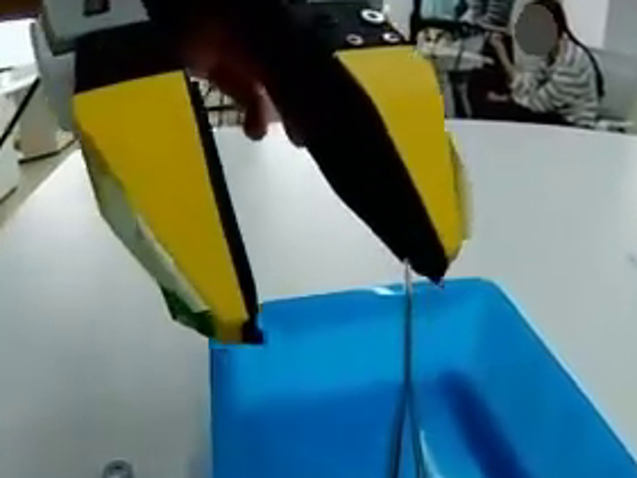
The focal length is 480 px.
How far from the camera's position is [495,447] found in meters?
0.17

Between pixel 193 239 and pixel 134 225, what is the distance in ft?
0.04

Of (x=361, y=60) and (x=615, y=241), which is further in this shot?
(x=615, y=241)

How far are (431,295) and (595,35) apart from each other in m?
4.05

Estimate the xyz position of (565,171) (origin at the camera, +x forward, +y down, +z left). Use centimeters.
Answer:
(52.2, -9.2, -29.2)

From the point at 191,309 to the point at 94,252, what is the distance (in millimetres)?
328

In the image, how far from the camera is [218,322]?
0.07 m

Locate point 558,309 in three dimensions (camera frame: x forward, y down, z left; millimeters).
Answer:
(269, 41, -148)

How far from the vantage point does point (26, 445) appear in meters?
0.19

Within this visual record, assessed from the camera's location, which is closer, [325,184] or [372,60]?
[372,60]

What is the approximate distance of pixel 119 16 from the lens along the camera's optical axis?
8.6 centimetres

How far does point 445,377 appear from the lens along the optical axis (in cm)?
21.1

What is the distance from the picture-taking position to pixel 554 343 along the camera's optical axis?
23.9 cm

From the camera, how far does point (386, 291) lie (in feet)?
0.65

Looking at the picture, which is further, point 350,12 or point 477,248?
point 477,248

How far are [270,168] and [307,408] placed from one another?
353 mm

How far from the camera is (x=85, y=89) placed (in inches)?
3.06

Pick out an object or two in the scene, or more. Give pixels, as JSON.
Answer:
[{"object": "tweezers", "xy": [406, 393]}]
